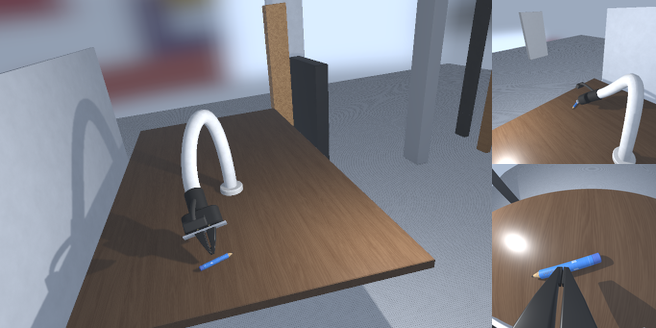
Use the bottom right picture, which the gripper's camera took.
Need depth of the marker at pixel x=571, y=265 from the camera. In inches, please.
Roughly 4.3 inches from the viewpoint.
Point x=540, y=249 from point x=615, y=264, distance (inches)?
Somewhere around 4.6 inches.
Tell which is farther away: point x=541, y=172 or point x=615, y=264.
The more distant is point x=541, y=172.
